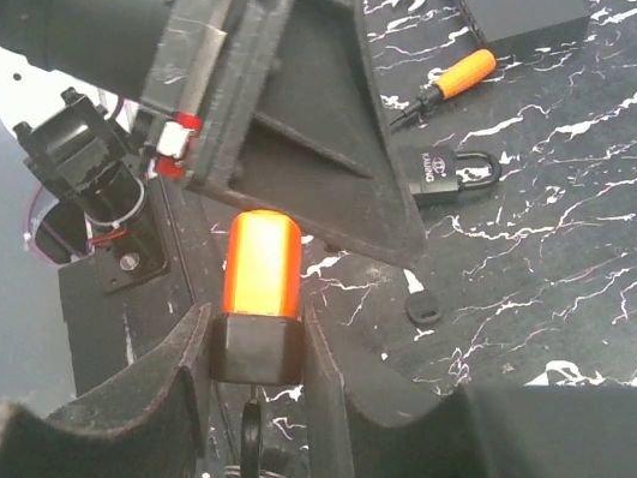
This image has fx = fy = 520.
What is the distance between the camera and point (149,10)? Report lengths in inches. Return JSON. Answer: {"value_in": 5.7}
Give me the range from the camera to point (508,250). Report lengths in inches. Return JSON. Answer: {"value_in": 17.2}
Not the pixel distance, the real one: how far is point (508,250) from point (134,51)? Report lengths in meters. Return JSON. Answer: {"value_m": 0.359}
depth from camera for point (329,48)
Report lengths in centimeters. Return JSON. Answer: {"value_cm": 14.7}
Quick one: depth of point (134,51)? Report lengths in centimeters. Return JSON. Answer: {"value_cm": 14.8}
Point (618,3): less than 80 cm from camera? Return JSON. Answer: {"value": true}
